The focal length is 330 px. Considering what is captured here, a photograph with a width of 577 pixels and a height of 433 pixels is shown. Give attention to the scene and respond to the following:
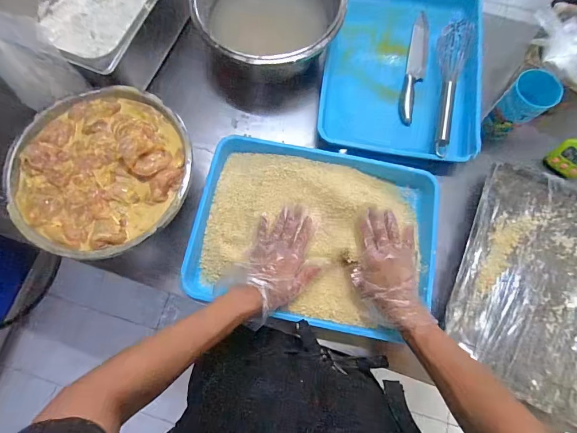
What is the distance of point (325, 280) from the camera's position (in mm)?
535

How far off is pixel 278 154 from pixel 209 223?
0.180 meters

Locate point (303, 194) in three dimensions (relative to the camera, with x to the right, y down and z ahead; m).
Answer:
(0.025, -0.038, 0.576)

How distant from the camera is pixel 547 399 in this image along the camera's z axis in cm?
51.0

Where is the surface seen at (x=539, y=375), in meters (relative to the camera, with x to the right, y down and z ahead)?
(0.389, 0.246, 0.519)

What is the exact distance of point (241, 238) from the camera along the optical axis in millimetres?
562

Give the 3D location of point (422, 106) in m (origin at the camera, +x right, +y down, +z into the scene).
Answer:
(0.269, -0.220, 0.669)

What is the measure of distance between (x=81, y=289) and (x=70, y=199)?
3.081ft

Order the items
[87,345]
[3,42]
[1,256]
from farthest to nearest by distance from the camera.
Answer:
[87,345] > [1,256] > [3,42]

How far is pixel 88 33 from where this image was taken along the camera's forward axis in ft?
2.212

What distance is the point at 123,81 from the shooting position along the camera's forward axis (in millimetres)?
632

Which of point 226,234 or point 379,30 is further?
point 379,30

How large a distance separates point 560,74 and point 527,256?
32.9 cm

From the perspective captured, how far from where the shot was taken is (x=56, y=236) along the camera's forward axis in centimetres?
47.8

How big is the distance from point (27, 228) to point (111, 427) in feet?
1.126

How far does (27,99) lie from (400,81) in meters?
0.712

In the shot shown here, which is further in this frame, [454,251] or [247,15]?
[247,15]

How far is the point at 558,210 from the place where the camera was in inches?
22.91

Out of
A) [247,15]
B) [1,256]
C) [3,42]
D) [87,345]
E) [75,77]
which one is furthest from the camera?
[87,345]

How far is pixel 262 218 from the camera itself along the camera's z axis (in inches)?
21.47

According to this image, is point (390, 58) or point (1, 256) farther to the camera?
point (1, 256)

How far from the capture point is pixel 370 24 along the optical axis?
706 millimetres

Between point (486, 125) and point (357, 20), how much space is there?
1.116ft
